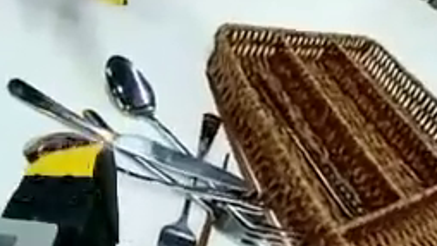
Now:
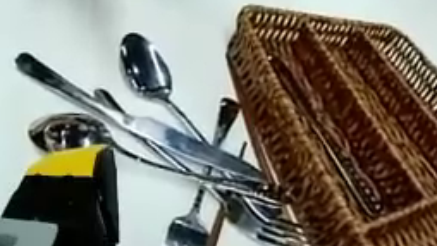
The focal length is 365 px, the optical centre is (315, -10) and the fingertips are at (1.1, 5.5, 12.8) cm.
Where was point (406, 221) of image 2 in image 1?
[387, 221]
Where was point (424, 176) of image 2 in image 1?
[403, 179]
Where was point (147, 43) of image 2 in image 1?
[130, 64]
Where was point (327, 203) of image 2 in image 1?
[307, 207]
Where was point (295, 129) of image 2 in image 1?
[273, 139]
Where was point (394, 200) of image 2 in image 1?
[374, 202]
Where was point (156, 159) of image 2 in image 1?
[144, 173]
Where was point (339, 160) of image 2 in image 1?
[319, 167]
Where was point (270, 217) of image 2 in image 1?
[255, 223]
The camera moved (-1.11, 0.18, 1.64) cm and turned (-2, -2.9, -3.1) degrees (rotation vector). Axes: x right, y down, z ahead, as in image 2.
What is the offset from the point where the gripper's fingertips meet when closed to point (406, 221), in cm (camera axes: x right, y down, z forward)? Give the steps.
In image 1: (387, 221)
Lens distortion: too large to triangulate
Depth by eye ~ 24.6 cm
Right of the camera ~ 7.4 cm
Down from the camera ~ 18.8 cm
Offset = (right, down, depth) - fingertips = (7.4, 18.8, 24.6) - (1.1, 5.5, 12.8) = (6.3, 13.3, 11.8) cm
Between the fingers? no
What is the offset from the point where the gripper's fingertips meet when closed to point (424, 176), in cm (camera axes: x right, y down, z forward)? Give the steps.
In image 1: (403, 179)
Lens distortion: too large to triangulate
Depth by eye ~ 32.7 cm
Right of the camera ~ 11.1 cm
Down from the camera ~ 19.1 cm
Offset = (right, down, depth) - fingertips = (11.1, 19.1, 32.7) - (1.1, 5.5, 12.8) = (10.0, 13.6, 19.9) cm
Between the fingers? no
